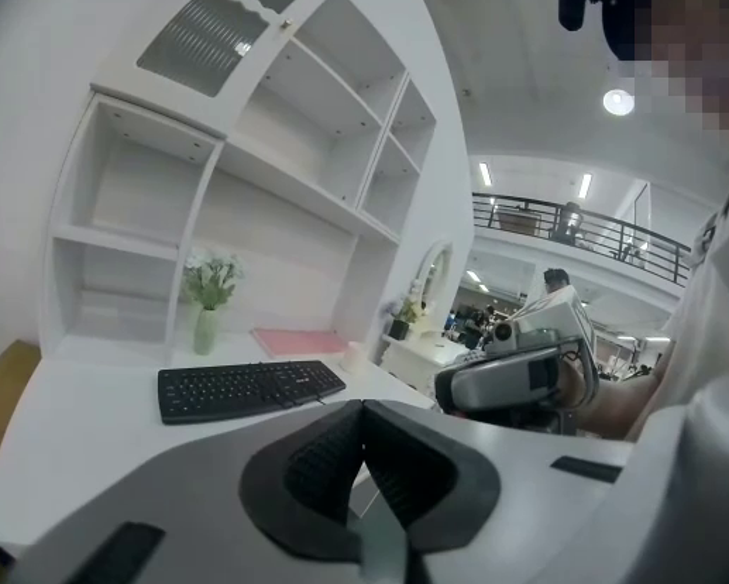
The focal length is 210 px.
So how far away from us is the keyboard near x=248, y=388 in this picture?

approx. 39.4 cm

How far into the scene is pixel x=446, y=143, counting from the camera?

approx. 131.7 cm

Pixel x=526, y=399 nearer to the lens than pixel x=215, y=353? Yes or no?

yes

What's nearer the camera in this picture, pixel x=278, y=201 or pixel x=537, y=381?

pixel x=537, y=381

